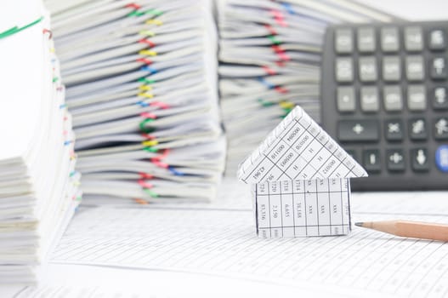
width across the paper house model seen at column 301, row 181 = 5cm
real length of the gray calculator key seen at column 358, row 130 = 2cm
